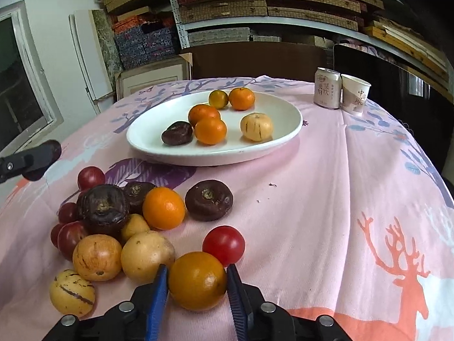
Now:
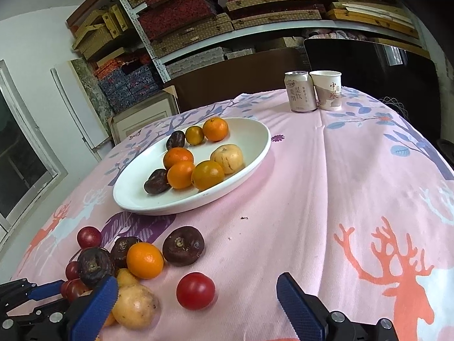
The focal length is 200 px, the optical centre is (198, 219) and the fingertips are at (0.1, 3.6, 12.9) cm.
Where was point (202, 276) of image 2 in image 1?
[235, 231]
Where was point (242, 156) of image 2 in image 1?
[272, 128]
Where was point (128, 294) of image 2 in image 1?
[147, 242]
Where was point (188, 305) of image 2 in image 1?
[218, 261]
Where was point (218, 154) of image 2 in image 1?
[251, 119]
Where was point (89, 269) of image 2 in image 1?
[97, 208]
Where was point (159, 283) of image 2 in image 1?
[175, 236]
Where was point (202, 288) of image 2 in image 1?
[234, 244]
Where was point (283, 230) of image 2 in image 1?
[311, 204]
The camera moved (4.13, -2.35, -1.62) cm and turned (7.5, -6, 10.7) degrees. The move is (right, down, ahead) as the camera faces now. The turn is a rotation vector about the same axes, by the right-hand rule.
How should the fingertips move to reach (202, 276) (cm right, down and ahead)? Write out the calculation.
In image 1: (235, 231)
Lens distortion: small
With the camera's turn undone = (235, 231) rotated by (-7.5, 6, -10.7) degrees = (262, 249)
Disparity in x = 262 - 202 = 60 px
Pixels from centre = 262 - 198 = 64 px
Depth = (focal length · move right - pixels from centre · move ahead) / disparity = (200 · 4.13 - 64 · (-1.62)) / 60 = (826 - (-103.68)) / 60 = 929.68 / 60 = 15.5 cm
Right of the camera = (x - centre x) · depth / focal length = (202 - 198) · 15.5 / 200 = 0.3 cm
Down from the camera = (y - centre y) · depth / focal length = (276 - 219) · 15.5 / 200 = 4.4 cm
From the fingertips = (right, down, depth) - fingertips = (0.3, 4.4, 15.5) - (0.1, 3.6, 12.9) = (0.2, 0.8, 2.6) cm
Would closing now pinch that exact spot? no
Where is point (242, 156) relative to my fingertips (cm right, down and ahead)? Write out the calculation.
In image 1: (272, 128)
Lens distortion: too large to triangulate
Depth ≈ 23.7 cm
Right of the camera ≈ 5.4 cm
Down from the camera ≈ -7.9 cm
From the fingertips = (right, down, depth) - fingertips = (5.4, -7.9, 23.7) - (0.1, 3.6, 12.9) = (5.3, -11.5, 10.8) cm
Would closing now pinch that exact spot? no
